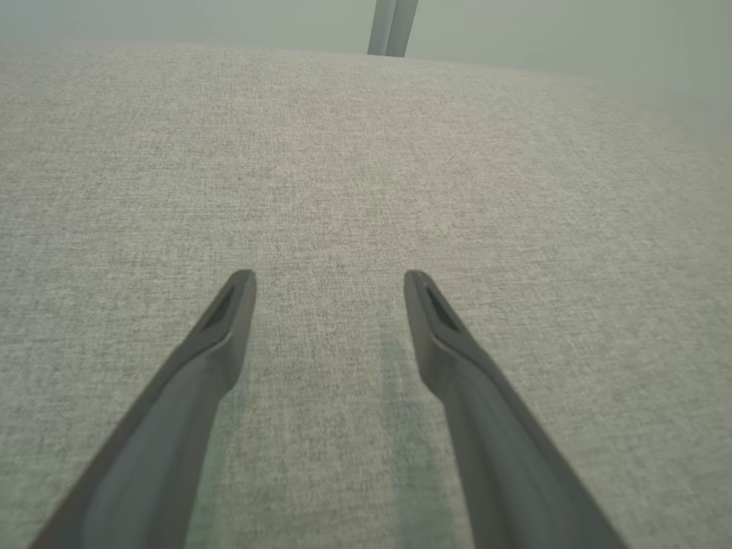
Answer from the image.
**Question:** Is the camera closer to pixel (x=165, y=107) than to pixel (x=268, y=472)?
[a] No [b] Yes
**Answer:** a

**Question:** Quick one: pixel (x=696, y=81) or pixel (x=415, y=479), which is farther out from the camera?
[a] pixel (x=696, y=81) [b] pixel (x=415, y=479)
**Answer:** a

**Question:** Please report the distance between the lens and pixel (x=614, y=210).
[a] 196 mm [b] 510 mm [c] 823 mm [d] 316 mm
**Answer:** a

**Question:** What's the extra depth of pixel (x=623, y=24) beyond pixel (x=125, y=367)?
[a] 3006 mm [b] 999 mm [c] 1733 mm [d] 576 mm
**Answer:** d

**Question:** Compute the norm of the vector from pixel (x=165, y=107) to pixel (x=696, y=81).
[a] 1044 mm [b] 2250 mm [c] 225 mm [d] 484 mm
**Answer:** a

